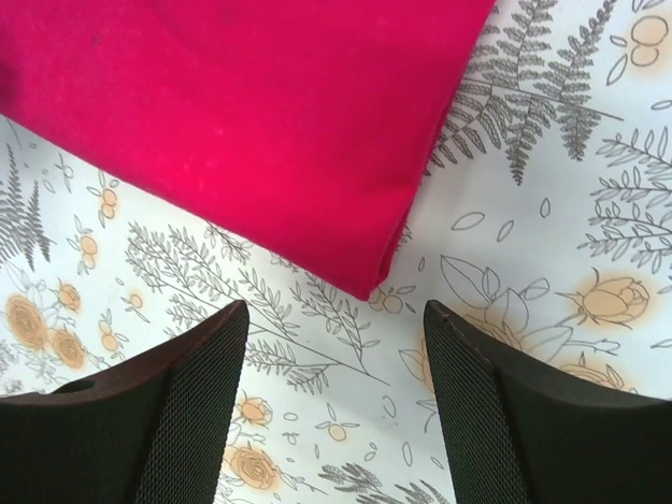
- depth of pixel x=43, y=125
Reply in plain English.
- Looking through the camera, pixel x=43, y=125 is about 212 millimetres away.
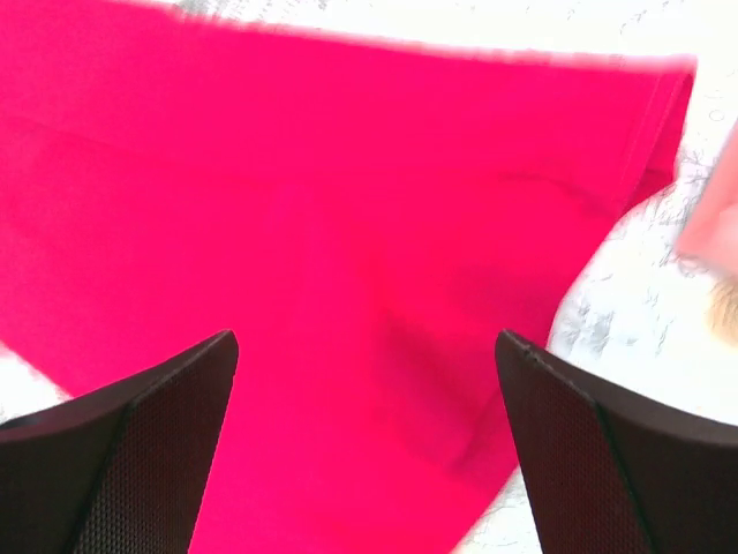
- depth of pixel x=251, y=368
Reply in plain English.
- Looking through the camera, pixel x=251, y=368 is about 312 millimetres away.
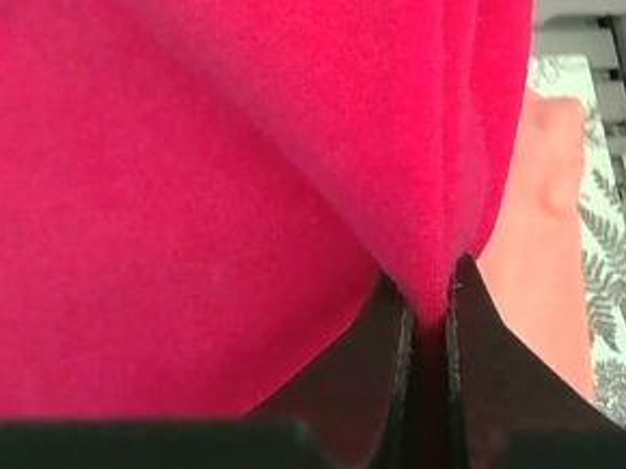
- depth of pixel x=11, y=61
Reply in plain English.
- Looking through the camera, pixel x=11, y=61 is about 183 millimetres away.
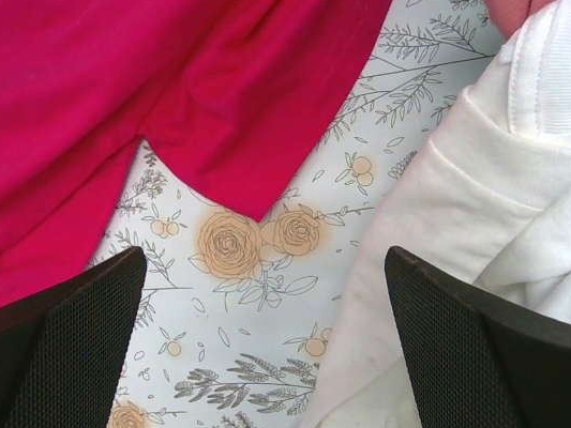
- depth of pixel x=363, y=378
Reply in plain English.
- Looking through the camera, pixel x=363, y=378 is about 202 millimetres away.
